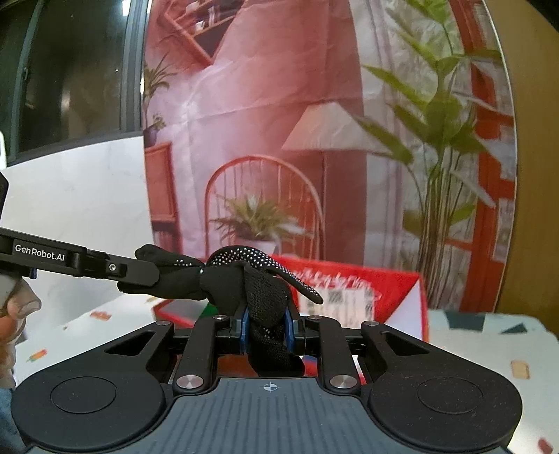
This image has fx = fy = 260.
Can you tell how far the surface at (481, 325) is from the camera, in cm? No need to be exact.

38 centimetres

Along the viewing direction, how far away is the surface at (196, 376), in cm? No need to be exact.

6 centimetres

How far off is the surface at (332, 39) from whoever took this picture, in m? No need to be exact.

0.51 metres

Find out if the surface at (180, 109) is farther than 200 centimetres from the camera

No

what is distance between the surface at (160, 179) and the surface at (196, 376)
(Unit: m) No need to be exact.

1.03 metres

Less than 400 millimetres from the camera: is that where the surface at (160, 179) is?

No

